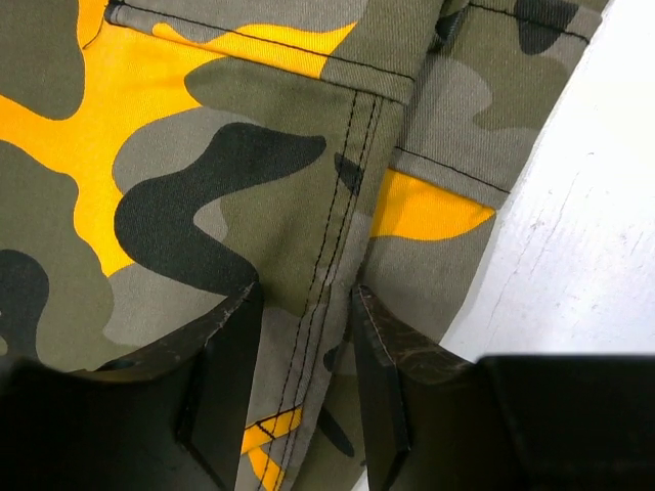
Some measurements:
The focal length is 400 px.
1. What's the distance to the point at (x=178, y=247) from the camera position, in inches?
6.2 inches
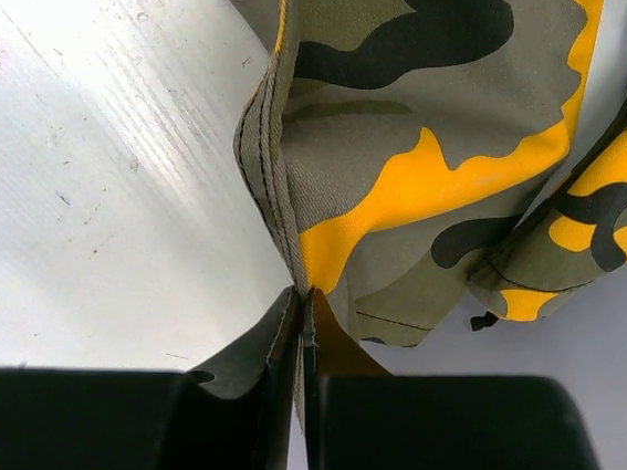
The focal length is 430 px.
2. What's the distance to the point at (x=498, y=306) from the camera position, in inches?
9.1 inches
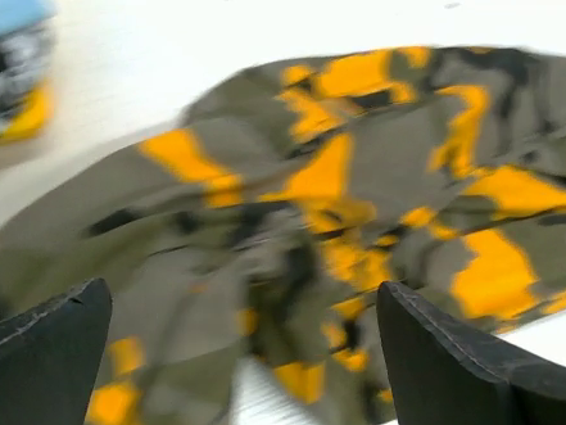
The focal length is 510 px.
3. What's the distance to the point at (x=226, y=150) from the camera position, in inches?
13.4 inches
